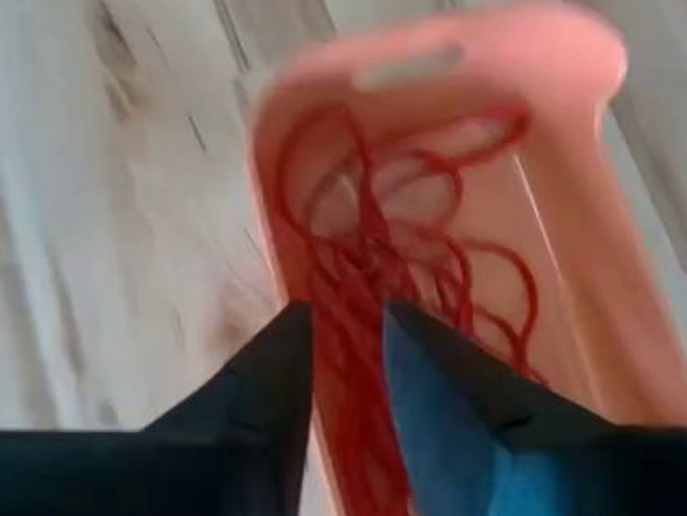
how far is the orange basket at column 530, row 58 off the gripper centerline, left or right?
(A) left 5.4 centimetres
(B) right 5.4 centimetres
(B)
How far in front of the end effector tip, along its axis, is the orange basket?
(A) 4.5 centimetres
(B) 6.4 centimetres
(B)
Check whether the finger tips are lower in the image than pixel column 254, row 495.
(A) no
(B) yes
(A)
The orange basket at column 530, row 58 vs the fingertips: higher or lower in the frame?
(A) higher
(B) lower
(A)
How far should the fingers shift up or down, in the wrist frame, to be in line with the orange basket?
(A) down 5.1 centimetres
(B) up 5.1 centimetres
(B)
